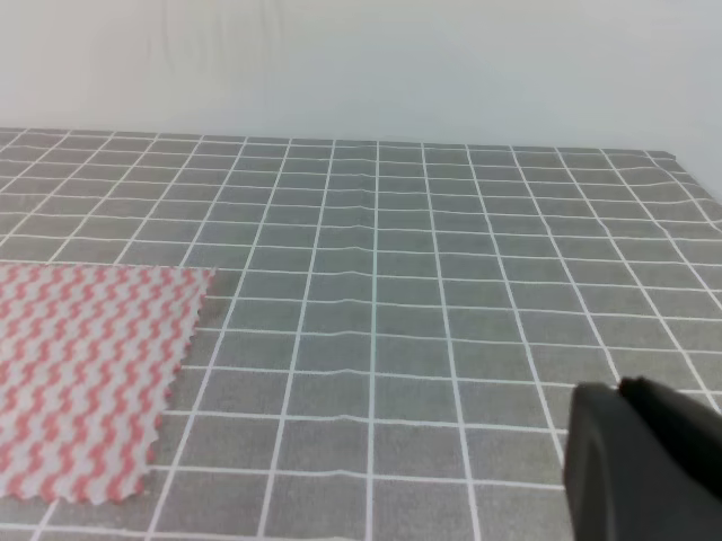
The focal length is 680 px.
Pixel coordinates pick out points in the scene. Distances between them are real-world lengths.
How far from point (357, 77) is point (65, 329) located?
0.317 meters

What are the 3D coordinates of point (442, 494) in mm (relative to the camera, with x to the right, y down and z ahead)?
(37, 80, 271)

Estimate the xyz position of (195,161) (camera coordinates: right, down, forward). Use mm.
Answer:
(-122, -103, 548)

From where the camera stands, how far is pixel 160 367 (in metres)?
0.328

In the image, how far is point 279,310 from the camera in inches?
14.75

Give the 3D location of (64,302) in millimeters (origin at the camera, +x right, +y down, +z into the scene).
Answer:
(-153, 7, 371)

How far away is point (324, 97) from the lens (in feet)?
1.858

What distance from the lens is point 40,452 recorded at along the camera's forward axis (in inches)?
11.03

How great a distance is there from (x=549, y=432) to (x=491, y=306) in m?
0.101

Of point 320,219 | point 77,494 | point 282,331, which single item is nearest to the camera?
point 77,494

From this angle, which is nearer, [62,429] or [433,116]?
[62,429]

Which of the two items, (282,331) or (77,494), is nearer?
(77,494)

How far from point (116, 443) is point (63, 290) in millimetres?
131

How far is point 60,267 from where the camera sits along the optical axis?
1.317ft

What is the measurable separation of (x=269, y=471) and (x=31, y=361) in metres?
0.136

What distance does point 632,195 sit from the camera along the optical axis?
53.3cm

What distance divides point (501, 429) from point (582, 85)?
0.369 metres

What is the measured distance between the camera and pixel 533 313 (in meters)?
0.385

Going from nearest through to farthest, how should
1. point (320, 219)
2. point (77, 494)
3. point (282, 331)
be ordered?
point (77, 494) → point (282, 331) → point (320, 219)

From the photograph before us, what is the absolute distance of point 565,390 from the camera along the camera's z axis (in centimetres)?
32.9

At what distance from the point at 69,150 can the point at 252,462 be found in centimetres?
37.7

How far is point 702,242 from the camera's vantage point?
46.9 centimetres

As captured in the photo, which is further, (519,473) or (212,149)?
(212,149)
